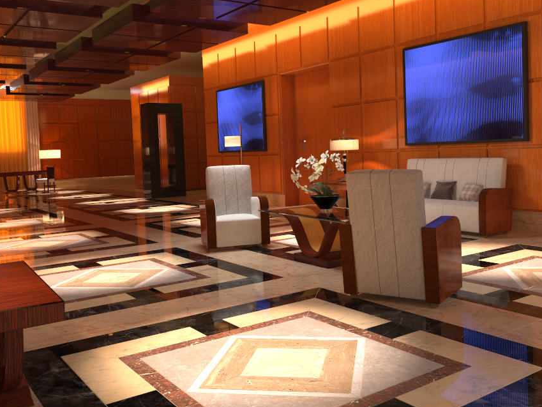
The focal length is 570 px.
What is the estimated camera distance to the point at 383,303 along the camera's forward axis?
4.07 m

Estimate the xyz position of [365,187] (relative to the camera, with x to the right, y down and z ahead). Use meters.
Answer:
(0.67, -0.11, 3.96)

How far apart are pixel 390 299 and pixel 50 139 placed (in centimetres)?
2301

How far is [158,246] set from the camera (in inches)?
277

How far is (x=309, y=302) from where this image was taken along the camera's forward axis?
419 centimetres

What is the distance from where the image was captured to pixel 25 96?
19.3 meters

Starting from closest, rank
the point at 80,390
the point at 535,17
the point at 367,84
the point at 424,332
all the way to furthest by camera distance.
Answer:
1. the point at 80,390
2. the point at 424,332
3. the point at 535,17
4. the point at 367,84

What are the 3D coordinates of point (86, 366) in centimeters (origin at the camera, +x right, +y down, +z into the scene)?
(-99, 88, 313)

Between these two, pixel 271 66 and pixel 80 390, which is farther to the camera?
pixel 271 66

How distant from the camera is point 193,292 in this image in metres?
4.65

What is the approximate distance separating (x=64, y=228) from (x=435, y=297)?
7.05 metres

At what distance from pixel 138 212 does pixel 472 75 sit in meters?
6.97

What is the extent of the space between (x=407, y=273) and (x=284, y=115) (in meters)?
7.67

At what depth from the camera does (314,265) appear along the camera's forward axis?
5513 millimetres

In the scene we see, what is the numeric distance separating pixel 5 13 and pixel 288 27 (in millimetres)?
4903

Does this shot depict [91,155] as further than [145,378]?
Yes

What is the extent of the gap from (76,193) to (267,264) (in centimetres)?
1435

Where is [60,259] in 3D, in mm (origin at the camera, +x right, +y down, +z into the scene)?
(-2362, 620, 6485)

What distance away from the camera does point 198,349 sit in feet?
10.8

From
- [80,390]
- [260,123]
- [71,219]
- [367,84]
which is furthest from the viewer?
[260,123]

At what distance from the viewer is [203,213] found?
666 cm

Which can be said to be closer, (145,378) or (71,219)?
(145,378)

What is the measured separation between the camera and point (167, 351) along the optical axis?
3.31 meters
